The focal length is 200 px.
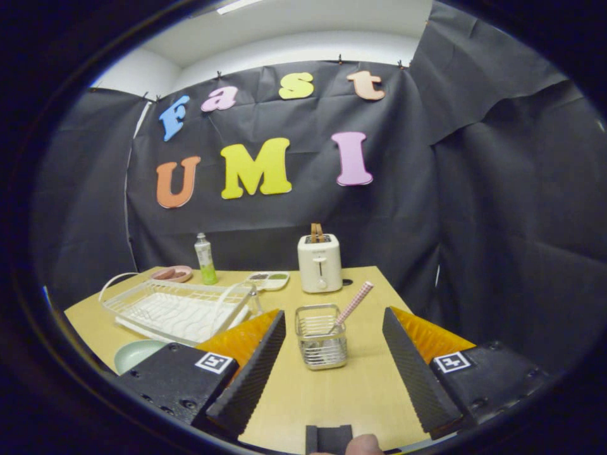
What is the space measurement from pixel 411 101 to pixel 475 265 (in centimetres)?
104.9

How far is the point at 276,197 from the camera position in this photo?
0.921m

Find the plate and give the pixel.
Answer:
(137, 353)

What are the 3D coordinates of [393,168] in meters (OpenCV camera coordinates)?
(0.426, -0.335, 0.881)

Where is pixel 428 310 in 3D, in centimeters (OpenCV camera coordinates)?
(68.4, 54.6, 89.8)

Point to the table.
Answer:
(331, 392)

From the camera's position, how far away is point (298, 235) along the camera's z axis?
923 millimetres

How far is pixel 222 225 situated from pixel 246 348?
0.931m

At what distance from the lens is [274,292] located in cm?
61.1

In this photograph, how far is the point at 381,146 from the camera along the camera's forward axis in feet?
2.837

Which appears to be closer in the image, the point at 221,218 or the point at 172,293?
the point at 172,293

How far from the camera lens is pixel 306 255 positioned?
573 millimetres

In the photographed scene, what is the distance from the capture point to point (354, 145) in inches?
34.70

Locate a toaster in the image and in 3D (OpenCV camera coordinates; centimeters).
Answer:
(319, 261), at (4.4, 11.0, 56.2)

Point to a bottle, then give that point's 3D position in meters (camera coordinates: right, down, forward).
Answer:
(205,260), at (-0.379, 0.137, 0.706)

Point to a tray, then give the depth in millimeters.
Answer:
[268, 280], 705 millimeters

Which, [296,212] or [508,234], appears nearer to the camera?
[508,234]

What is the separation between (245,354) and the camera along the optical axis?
0.081m

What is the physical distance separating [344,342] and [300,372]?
0.289ft

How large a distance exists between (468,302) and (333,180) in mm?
868

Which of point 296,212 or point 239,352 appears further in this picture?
point 296,212

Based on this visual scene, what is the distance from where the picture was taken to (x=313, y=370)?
0.231 metres

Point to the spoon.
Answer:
[351, 304]
